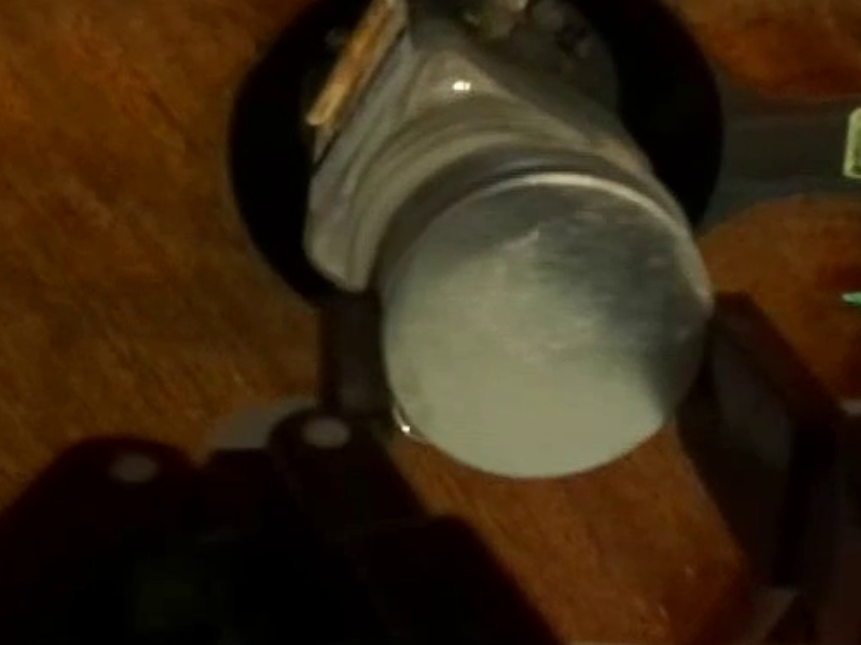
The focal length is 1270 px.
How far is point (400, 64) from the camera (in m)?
0.222
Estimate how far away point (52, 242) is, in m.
0.289
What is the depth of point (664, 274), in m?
0.160
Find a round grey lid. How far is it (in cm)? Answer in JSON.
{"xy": [545, 286], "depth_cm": 16.1}
